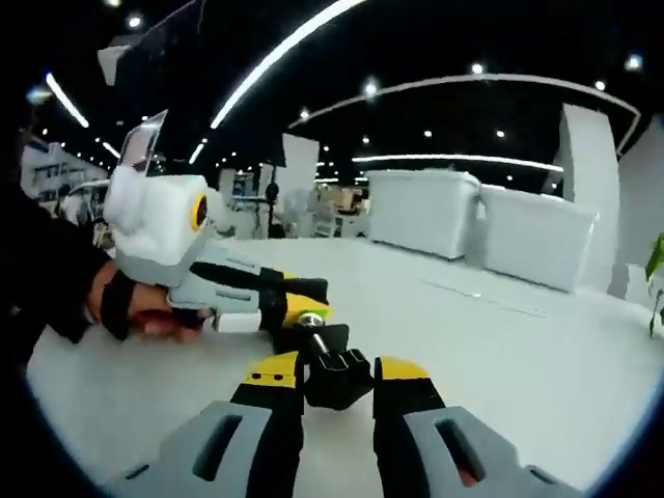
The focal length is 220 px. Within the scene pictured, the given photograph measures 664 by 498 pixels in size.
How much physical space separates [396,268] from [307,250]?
0.23 metres

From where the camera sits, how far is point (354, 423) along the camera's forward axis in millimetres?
94

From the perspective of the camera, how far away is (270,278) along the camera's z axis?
7.04 inches

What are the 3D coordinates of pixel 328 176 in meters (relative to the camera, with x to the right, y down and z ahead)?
(-0.321, -1.834, 5.299)

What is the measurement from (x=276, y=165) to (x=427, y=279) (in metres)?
1.82

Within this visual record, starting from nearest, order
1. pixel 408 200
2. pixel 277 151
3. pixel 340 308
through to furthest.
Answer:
1. pixel 340 308
2. pixel 408 200
3. pixel 277 151

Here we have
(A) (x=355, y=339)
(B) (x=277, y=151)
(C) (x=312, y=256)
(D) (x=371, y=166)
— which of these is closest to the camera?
(A) (x=355, y=339)

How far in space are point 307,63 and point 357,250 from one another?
317.0 cm

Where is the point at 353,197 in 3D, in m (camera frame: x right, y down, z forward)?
(0.251, -1.082, 4.456)

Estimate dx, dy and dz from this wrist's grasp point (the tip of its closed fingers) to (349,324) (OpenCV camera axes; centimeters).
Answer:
(-0.3, 2.0, 8.7)

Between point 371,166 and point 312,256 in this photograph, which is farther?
point 371,166

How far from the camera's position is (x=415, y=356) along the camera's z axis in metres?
0.17

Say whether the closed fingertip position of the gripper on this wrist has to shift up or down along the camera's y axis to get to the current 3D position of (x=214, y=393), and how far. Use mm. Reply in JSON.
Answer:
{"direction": "down", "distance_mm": 32}

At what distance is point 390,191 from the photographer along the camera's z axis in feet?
2.49

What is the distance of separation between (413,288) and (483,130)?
4.50m

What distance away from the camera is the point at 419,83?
85.73 inches

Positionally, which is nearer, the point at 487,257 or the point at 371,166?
the point at 487,257

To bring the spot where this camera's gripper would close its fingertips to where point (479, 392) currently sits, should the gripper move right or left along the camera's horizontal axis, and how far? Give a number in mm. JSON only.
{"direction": "right", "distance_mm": 92}

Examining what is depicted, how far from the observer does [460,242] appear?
0.64 metres

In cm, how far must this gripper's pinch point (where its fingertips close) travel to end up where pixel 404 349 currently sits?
7.5

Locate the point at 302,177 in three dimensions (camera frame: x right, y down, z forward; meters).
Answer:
(-0.903, -1.679, 4.876)

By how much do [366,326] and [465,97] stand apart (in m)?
3.82

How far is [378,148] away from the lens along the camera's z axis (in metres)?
4.77

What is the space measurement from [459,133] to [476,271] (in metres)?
4.41

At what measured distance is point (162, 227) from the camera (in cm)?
9.6

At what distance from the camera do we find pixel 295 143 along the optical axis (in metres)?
4.70
